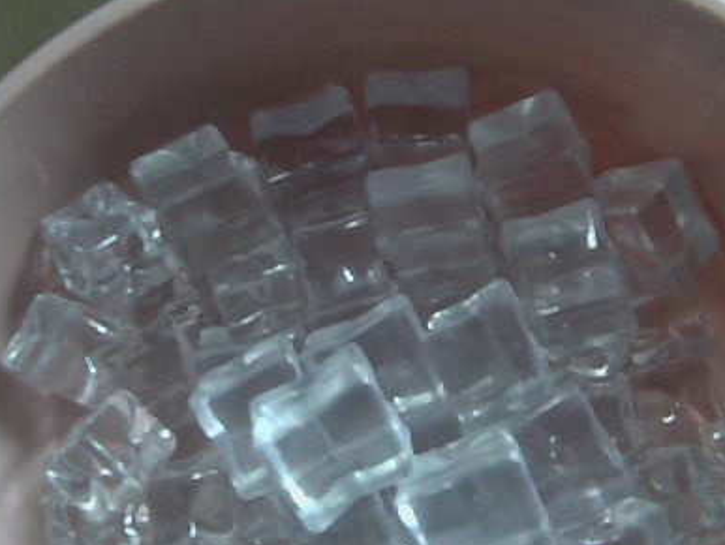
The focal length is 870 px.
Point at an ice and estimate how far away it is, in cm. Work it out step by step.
Pixel: (333, 438)
Edge pixels: (274, 473), (390, 403)
Apparent size = √((390 - 274)² + (473 - 403)²) = 135 px
Actual size ≈ 2.8 cm
Distance from the camera = focal length × actual size / apparent size = 870 × 2.8 / 135 = 18.0 cm
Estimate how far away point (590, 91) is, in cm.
17.7
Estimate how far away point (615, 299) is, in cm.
18.2
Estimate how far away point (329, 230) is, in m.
0.185
